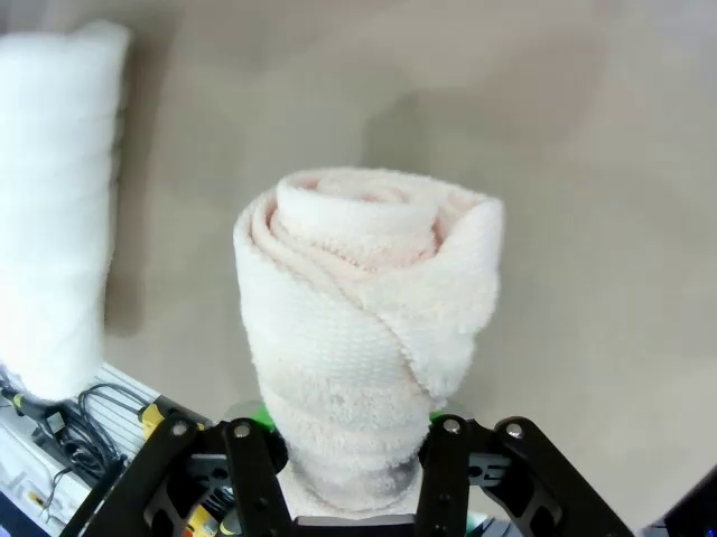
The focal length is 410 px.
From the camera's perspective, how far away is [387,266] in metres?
0.088

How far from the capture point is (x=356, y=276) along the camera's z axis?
0.086 metres

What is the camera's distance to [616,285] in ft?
0.583

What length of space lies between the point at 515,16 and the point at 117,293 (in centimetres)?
28.1

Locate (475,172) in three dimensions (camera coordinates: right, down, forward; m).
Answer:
(0.051, -0.046, 0.170)

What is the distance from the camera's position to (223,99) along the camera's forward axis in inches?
6.92

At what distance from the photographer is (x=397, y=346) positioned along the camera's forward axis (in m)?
0.083

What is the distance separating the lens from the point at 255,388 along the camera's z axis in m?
0.248

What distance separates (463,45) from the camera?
14.8cm

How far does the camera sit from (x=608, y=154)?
15.4cm

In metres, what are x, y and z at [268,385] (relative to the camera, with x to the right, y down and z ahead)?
(-0.023, 0.028, 0.098)

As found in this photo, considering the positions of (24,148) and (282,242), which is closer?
(282,242)

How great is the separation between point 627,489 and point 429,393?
0.910ft

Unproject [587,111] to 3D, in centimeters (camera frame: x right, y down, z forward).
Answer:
(10.1, -7.3, 14.8)

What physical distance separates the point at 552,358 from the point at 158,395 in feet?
1.591

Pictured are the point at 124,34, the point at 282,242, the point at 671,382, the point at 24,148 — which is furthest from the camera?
the point at 671,382

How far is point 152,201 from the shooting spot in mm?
206

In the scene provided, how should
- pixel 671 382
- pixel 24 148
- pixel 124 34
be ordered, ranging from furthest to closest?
pixel 671 382 > pixel 124 34 > pixel 24 148

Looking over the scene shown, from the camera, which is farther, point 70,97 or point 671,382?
point 671,382

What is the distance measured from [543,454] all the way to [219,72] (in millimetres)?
203

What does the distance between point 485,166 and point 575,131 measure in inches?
1.78

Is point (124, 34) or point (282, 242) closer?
point (282, 242)

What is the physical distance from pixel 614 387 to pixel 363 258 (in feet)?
0.662
